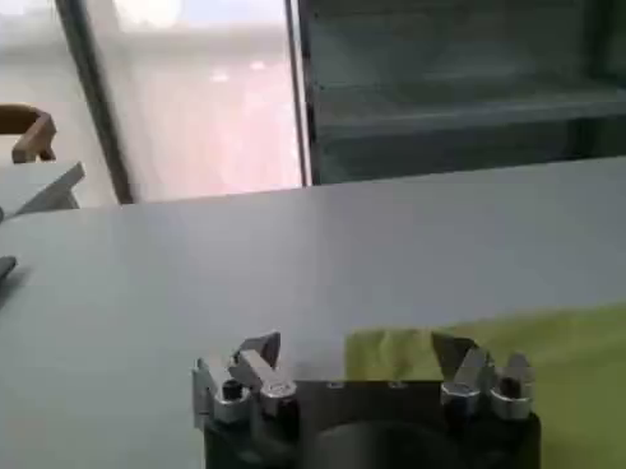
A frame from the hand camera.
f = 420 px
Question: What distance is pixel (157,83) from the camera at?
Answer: Approx. 1467 millimeters

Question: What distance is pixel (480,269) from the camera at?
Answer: Approx. 302 millimeters

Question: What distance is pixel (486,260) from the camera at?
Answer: Approx. 311 millimeters

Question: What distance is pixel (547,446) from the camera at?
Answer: Approx. 175 millimeters

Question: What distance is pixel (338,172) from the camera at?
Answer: Approx. 1385 millimeters

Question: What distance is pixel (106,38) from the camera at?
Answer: Approx. 1402 millimeters

